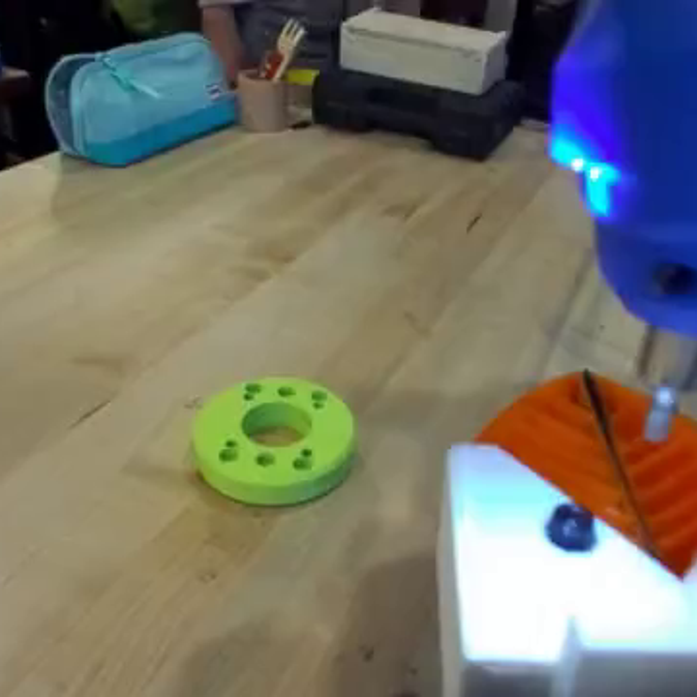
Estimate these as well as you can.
The width across the green disc at x=272, y=473 works out to 8.3 cm.
The distance between the lens and the green disc at x=272, y=473 is 35.8 cm.
